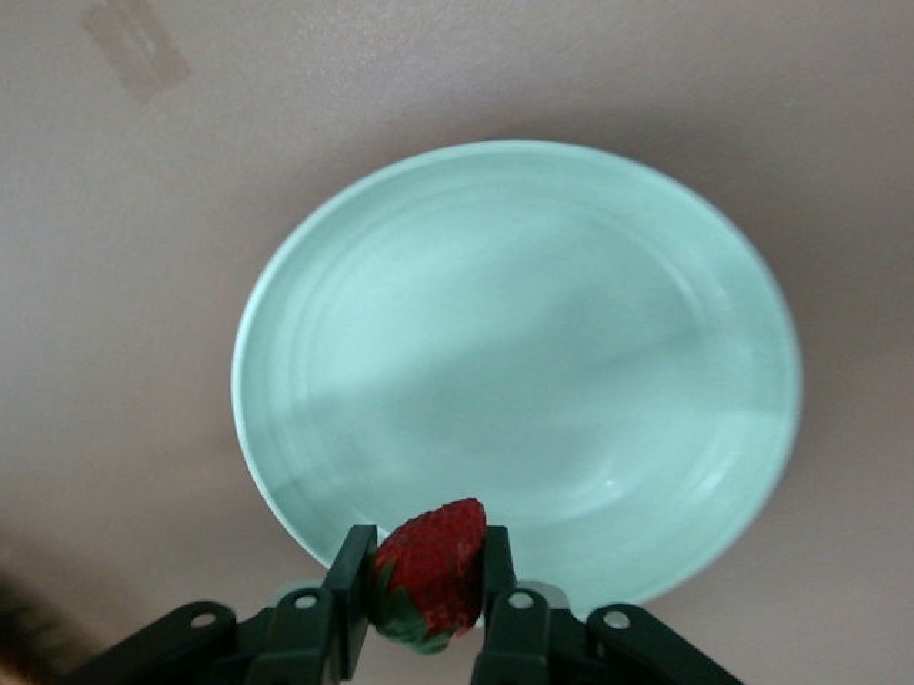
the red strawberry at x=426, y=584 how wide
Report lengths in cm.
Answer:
2.7 centimeters
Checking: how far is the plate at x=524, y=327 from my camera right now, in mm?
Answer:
204 millimeters
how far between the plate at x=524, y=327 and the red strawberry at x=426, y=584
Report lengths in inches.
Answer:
4.0 inches
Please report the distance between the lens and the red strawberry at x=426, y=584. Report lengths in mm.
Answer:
130 millimeters
